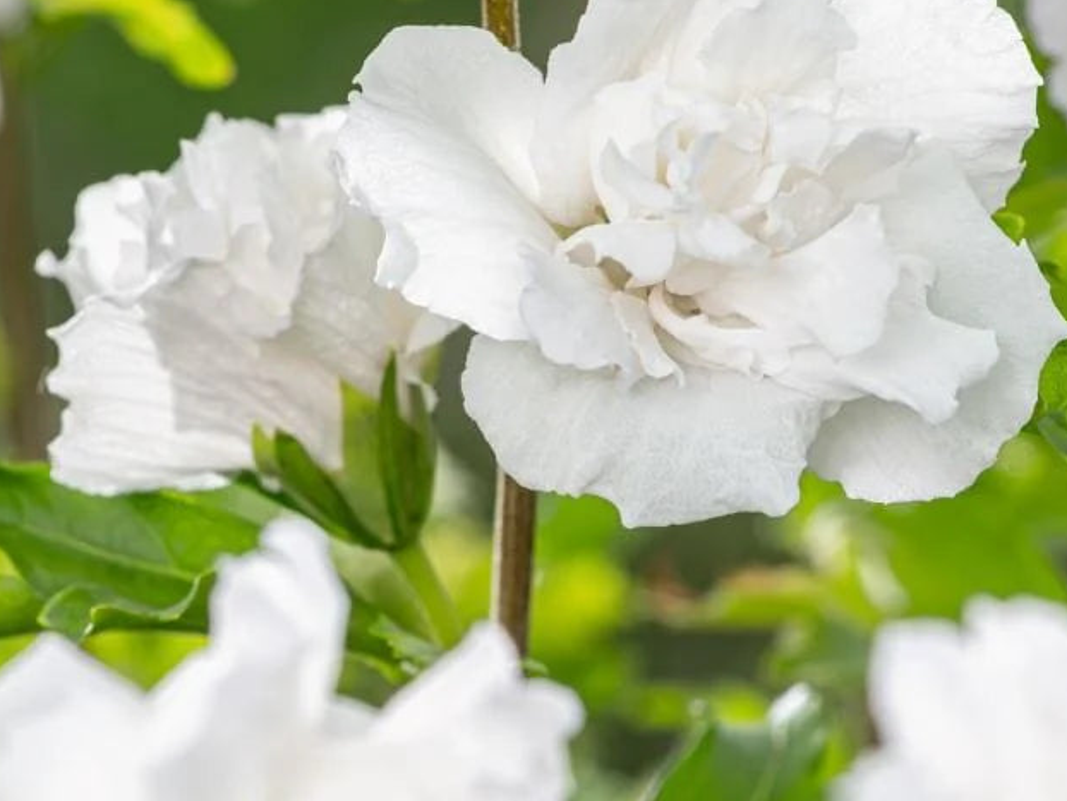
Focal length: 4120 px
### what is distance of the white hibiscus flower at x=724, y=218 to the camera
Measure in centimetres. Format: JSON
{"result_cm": 46.8}

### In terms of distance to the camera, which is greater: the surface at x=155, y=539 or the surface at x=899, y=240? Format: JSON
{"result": "surface at x=155, y=539"}

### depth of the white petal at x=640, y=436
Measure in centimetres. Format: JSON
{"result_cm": 46.0}

